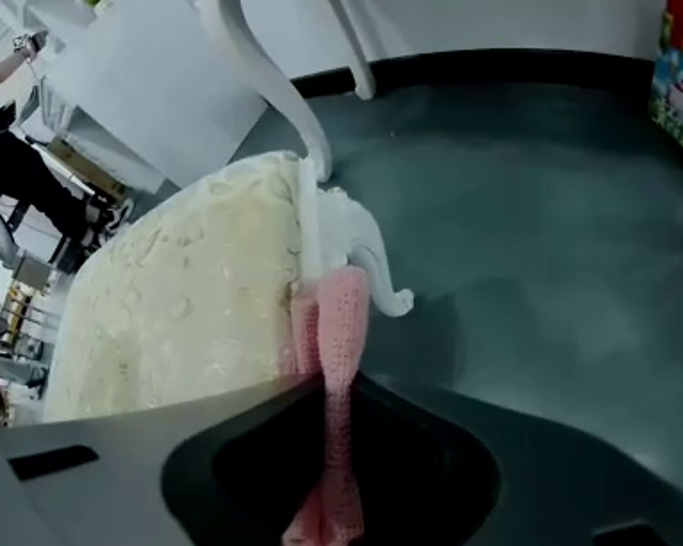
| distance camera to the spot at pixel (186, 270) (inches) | 6 |
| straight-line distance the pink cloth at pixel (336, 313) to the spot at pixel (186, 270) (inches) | 4 |
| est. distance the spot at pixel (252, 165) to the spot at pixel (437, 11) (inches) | 31 |
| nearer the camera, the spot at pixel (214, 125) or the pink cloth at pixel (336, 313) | pink cloth at pixel (336, 313) |
